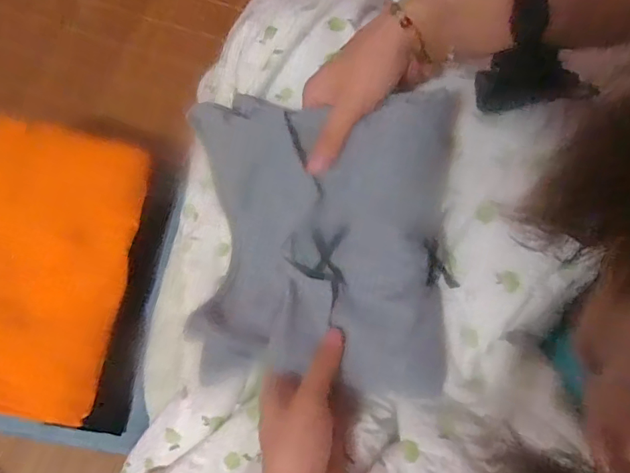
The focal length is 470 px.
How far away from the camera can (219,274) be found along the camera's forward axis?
469 millimetres

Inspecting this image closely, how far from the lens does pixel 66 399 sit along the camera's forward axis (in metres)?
0.464

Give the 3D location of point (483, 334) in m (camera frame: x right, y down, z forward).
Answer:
(0.135, 0.079, 0.375)

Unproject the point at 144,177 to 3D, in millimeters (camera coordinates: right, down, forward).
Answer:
(-184, -64, 514)

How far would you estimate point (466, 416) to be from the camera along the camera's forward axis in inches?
14.59

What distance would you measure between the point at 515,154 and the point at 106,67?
534mm

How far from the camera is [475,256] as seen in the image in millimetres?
379

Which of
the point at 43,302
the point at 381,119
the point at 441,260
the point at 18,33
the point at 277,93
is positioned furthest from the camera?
the point at 18,33

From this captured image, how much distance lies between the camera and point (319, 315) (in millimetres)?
377

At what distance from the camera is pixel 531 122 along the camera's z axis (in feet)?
1.239

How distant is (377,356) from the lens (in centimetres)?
36.6

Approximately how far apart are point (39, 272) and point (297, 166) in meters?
0.298

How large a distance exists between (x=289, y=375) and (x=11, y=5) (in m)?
0.649

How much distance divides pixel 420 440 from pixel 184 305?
0.257 metres

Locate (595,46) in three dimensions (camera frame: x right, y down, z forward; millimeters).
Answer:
(216, -146, 357)

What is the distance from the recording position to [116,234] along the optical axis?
50.4 centimetres

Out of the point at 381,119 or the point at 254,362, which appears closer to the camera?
the point at 381,119

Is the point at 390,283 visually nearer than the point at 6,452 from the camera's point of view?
Yes

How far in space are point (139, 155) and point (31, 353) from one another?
0.223m

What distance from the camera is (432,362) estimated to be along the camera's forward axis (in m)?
0.371

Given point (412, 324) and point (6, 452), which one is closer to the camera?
point (412, 324)

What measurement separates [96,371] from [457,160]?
40.4cm

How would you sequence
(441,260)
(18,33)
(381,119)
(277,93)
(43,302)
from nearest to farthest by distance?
(381,119) → (441,260) → (277,93) → (43,302) → (18,33)
